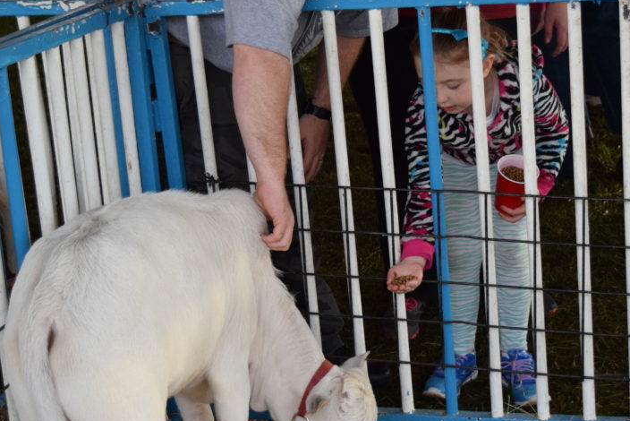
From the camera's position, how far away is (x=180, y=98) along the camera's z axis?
3463 mm

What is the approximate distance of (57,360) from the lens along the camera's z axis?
2348mm

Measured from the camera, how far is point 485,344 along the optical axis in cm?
431

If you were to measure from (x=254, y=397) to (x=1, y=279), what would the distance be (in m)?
0.88

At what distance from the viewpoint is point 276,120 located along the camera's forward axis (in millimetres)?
2893

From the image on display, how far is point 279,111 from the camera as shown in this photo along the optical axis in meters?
2.90

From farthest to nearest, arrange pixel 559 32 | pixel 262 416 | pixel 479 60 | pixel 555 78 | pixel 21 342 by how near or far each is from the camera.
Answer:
pixel 555 78 → pixel 559 32 → pixel 262 416 → pixel 479 60 → pixel 21 342

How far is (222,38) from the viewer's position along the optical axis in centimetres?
328

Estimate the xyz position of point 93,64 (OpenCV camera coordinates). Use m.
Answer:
(-0.68, -0.44, 3.12)

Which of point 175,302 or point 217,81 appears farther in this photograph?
point 217,81

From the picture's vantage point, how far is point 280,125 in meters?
2.91

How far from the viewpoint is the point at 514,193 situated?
3212mm

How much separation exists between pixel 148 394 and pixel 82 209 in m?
0.96

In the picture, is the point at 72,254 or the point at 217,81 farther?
the point at 217,81

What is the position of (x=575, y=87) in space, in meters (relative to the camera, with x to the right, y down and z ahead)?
(0.77, -0.36, 2.98)

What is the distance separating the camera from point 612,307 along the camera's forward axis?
454 cm

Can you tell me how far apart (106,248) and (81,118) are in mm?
708

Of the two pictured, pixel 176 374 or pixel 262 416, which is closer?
pixel 176 374

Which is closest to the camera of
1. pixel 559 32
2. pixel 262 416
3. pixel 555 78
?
pixel 262 416

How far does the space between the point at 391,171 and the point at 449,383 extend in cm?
79

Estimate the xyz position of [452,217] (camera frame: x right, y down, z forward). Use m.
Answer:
(0.48, 0.02, 3.57)

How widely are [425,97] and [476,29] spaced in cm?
28

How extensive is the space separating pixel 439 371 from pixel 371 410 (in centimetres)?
100
